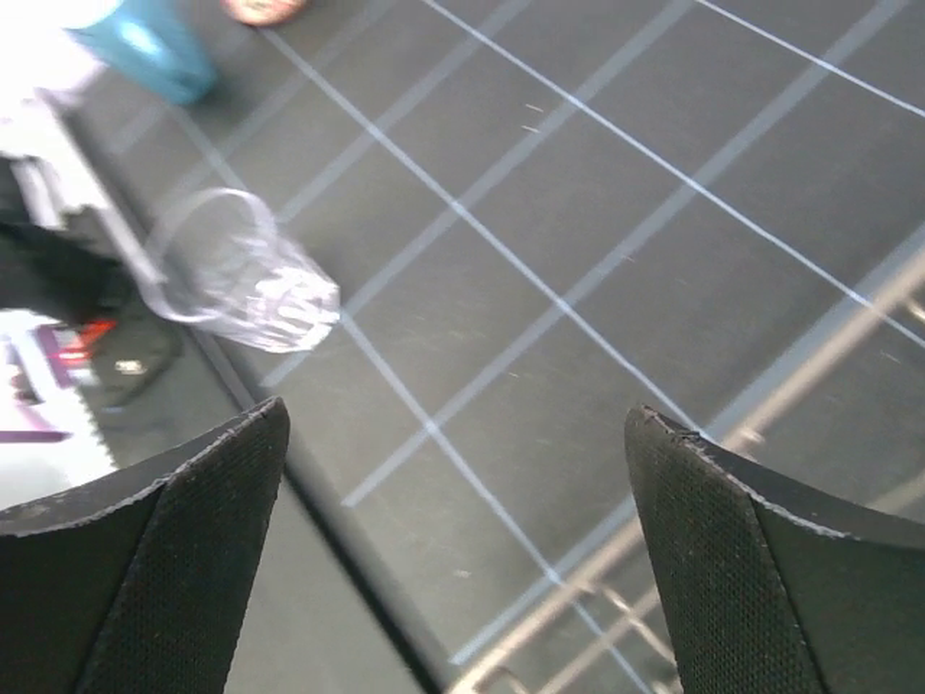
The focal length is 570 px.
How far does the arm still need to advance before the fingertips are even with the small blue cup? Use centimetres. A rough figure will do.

approximately 36 cm

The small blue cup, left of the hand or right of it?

left

